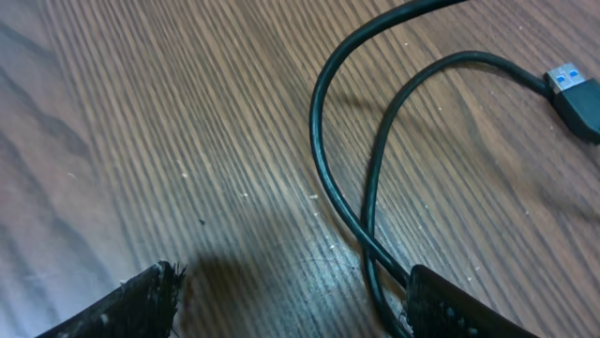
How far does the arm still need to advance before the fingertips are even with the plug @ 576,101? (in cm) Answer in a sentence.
Projected onto the approach axis, the distance from the fingertips to the plug @ 576,101 comes to 6.9 centimeters.
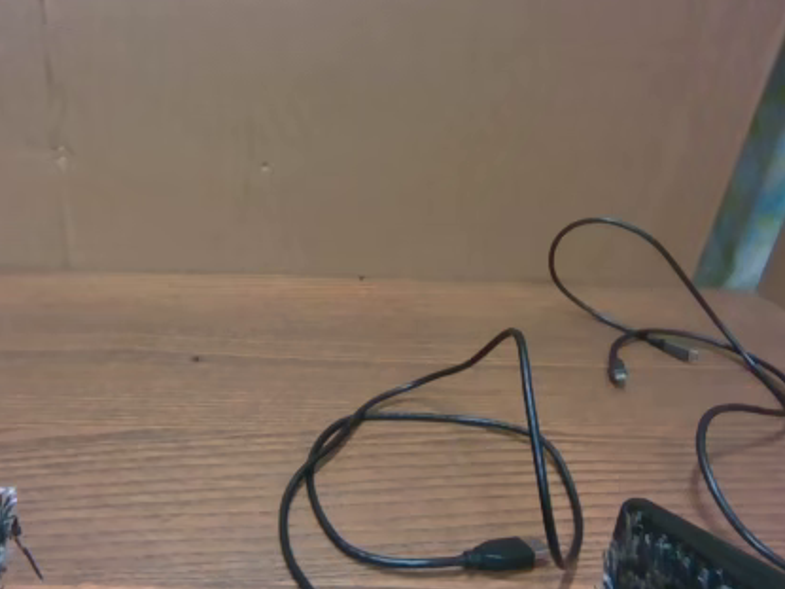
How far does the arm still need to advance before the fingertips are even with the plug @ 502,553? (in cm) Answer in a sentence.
Projected onto the approach axis, the distance from the fingertips to the plug @ 502,553 comes to 15.8 centimeters.
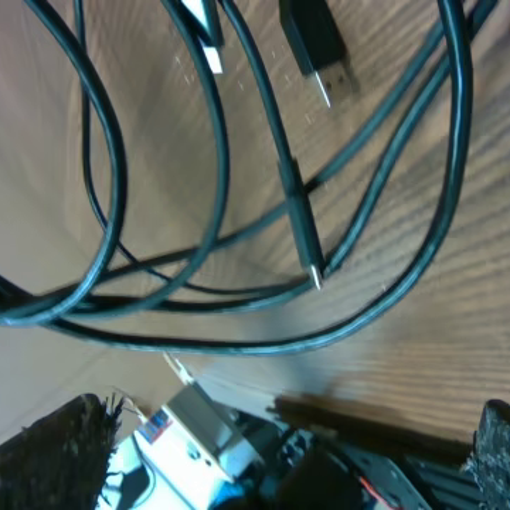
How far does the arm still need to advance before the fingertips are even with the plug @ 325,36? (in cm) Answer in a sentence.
Projected onto the approach axis, the distance from the fingertips to the plug @ 325,36 comes to 10.7 centimeters.
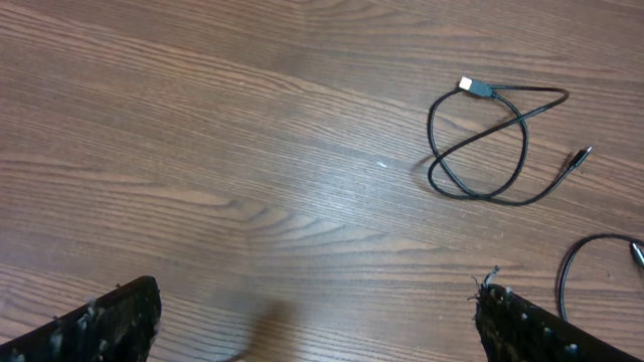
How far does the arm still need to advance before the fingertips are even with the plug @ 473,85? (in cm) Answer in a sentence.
Projected onto the approach axis, the distance from the fingertips to the plug @ 473,85 comes to 34.4 centimeters.
